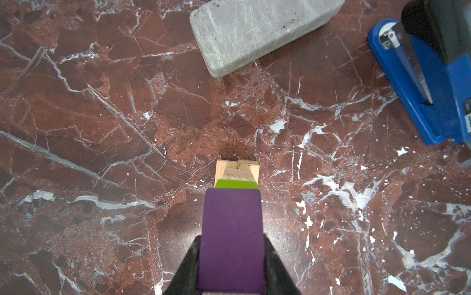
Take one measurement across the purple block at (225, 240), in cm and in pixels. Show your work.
Actual size: about 3.0 cm
Endpoints: (200, 240), (264, 241)
Size in pixels = sqrt((264 - 200)^2 + (241 - 240)^2) = 64 px
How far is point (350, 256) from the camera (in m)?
0.21
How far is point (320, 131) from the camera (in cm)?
21.3
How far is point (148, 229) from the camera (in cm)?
22.8
